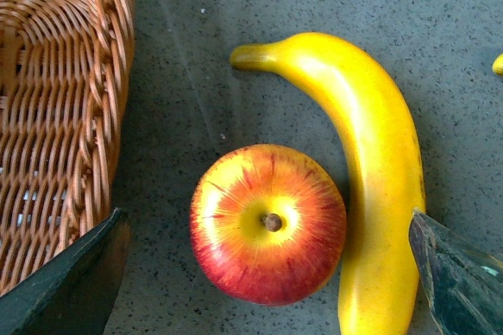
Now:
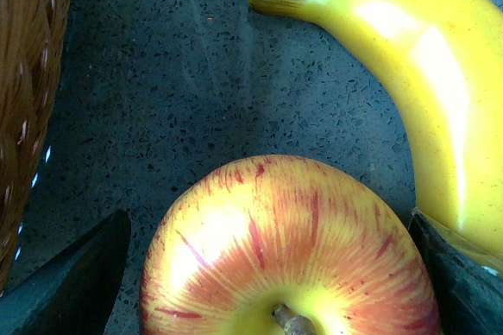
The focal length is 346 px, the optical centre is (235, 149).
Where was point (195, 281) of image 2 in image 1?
[220, 200]
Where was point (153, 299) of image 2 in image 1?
[199, 214]
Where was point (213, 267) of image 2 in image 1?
[228, 191]
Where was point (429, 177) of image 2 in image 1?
[347, 151]
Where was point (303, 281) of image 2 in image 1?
[271, 194]
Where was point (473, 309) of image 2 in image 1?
on the gripper
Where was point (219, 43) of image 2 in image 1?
[216, 91]
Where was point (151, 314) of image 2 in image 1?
[199, 222]
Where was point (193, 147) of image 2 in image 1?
[207, 156]
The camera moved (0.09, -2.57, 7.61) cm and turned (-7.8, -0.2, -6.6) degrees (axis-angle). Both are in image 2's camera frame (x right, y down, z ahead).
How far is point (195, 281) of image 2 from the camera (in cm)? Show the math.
Match in image 1: (220, 200)
Lens distortion: small
Corrected for the turn = (220, 200) rotated by (7.8, 0.2, 6.6) degrees = (218, 151)
Parallax in y = 151 − 281 = -130 px
Pixels from centre = 151 − 149 = 2 px
Depth = (focal length × move down − pixels from centre × move ahead) / parallax = (346 × (-2.57) − 2 × 7.61) / (-130) = (-889.22 − 15.22) / (-130) = -904.44 / (-130) = 7.0 cm
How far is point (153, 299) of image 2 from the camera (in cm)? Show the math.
Match in image 1: (199, 214)
Lens distortion: small
Corrected for the turn = (199, 214) rotated by (7.8, 0.2, 6.6) degrees = (196, 162)
Parallax in y = 162 − 299 = -137 px
Pixels from centre = 162 − 149 = 13 px
Depth = (focal length × move down − pixels from centre × move ahead) / parallax = (346 × (-2.57) − 13 × 7.61) / (-137) = (-889.22 − 98.93) / (-137) = -988.15 / (-137) = 7.2 cm
